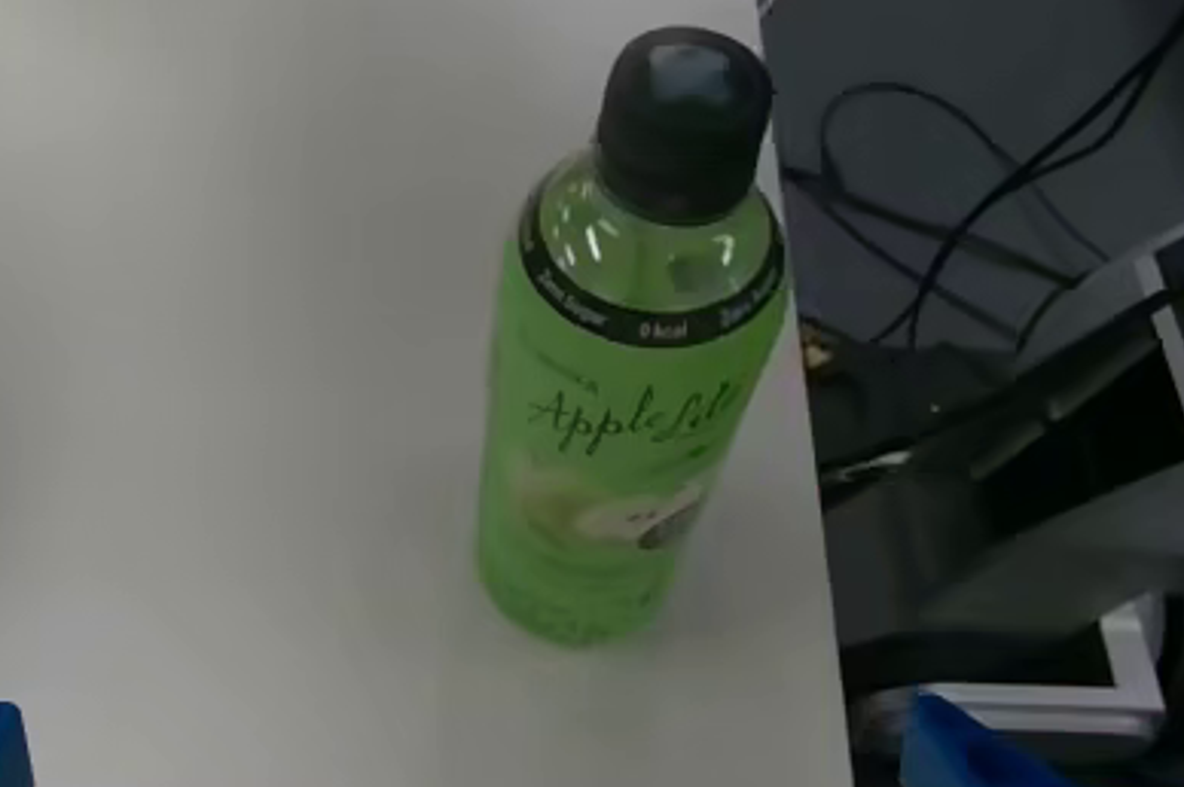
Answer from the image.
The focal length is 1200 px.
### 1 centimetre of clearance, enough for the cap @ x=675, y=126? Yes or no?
no

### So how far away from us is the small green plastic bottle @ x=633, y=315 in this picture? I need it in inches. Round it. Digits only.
9

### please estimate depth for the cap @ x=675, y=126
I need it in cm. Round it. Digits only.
21

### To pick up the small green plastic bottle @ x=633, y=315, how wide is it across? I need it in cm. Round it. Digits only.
6

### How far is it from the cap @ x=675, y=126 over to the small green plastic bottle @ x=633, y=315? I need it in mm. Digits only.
42

